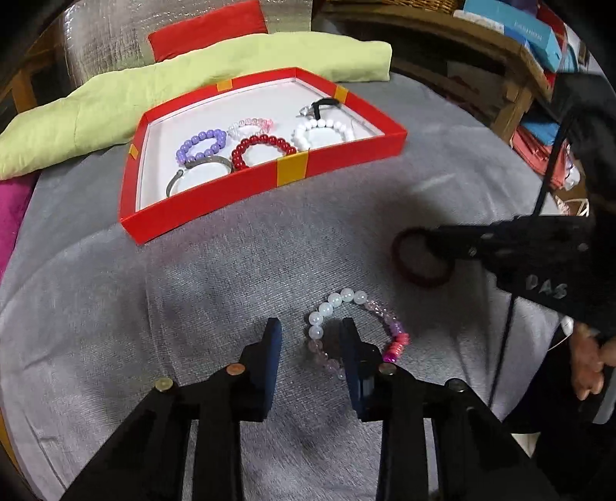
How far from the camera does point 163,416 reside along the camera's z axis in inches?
1.93

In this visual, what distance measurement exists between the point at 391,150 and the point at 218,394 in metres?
0.239

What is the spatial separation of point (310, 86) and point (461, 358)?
1.300ft

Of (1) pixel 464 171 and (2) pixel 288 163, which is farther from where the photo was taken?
(1) pixel 464 171

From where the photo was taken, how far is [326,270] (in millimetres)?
146

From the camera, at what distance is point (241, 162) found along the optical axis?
18.5cm

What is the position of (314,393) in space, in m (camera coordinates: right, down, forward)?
(0.004, 0.068, 0.112)

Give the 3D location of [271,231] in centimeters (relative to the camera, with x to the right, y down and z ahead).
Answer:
(-2.5, -2.3, 16.0)

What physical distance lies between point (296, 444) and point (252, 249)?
0.122 meters

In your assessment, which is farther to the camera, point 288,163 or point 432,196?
point 432,196

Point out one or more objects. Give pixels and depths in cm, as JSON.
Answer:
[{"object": "grey cloth", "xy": [269, 254], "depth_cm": 15.1}]

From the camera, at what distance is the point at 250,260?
0.488 feet

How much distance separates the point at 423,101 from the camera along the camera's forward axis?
0.358 m

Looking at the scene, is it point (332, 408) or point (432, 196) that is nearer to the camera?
point (332, 408)

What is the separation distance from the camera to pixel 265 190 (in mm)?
181

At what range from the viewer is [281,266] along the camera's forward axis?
14.6 centimetres

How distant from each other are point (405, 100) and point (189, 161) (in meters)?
0.399

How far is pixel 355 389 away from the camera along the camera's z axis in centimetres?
7.2
